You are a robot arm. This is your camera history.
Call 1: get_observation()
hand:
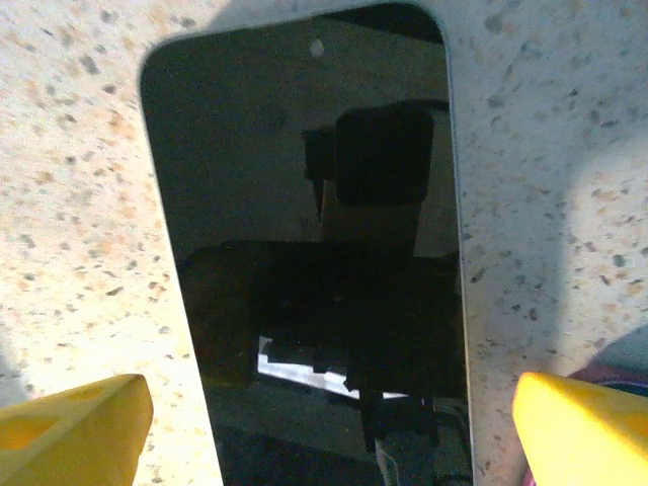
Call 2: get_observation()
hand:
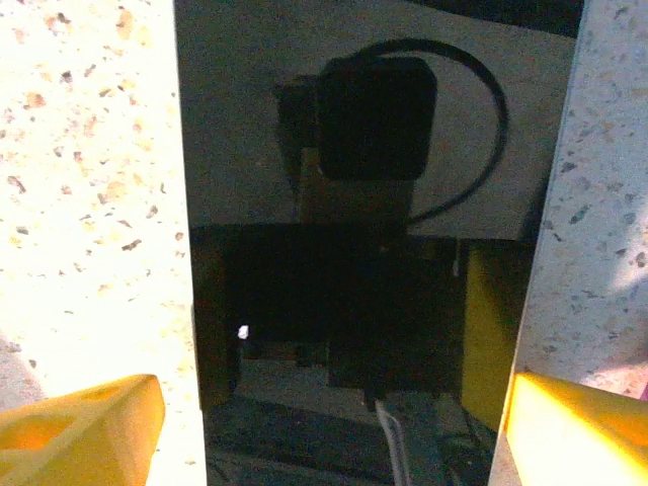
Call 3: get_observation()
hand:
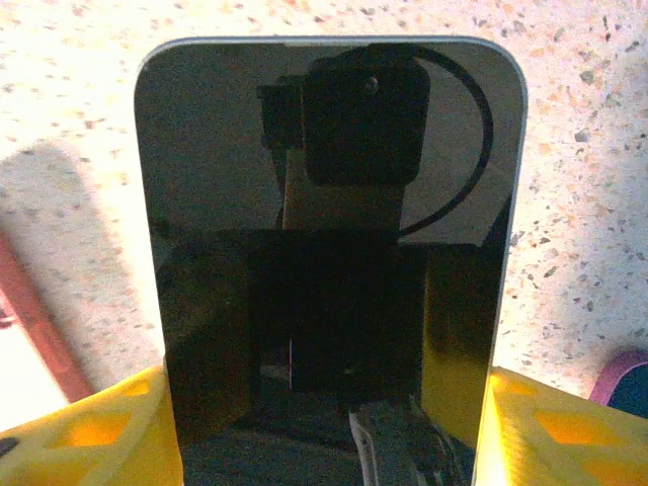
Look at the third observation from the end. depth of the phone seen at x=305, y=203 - 0.102m
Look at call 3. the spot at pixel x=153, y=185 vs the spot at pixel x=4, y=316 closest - the spot at pixel x=153, y=185
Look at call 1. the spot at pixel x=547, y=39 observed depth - 0.091m
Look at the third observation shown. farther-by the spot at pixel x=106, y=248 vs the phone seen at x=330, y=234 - 0.062m
